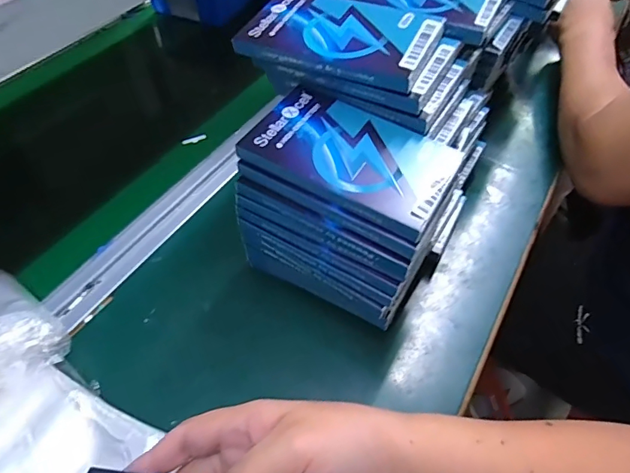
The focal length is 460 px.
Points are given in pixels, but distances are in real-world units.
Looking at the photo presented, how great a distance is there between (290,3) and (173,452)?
1.029 feet

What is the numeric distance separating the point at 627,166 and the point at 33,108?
77.8 centimetres

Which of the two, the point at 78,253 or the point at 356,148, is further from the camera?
the point at 78,253

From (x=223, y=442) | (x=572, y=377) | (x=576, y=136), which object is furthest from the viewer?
(x=572, y=377)

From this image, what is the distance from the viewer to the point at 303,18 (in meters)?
0.34

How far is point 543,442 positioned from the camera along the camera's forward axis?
0.26 meters

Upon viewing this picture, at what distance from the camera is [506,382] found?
3.263ft

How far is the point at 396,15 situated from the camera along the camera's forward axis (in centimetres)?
33.3

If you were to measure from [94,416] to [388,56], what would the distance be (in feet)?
1.01

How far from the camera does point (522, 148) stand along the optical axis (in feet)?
1.72

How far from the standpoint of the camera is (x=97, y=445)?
0.30 m

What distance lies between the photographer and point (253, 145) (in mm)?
304

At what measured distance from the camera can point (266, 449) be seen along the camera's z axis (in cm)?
22.3

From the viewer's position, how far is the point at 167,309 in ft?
1.31

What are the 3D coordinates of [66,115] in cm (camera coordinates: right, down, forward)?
(-38.9, -19.0, 75.0)

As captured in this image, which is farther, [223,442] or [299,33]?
[299,33]

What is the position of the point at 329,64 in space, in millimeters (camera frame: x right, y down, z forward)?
(10, -116, 309)

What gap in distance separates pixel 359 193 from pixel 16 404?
278 mm

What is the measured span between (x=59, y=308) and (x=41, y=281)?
4.7 cm

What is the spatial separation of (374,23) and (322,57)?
51mm

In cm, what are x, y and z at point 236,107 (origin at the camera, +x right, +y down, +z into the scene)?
(-9.0, -15.0, 54.1)

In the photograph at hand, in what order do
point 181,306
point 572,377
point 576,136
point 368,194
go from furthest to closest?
1. point 572,377
2. point 576,136
3. point 181,306
4. point 368,194

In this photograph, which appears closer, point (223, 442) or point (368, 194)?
point (223, 442)
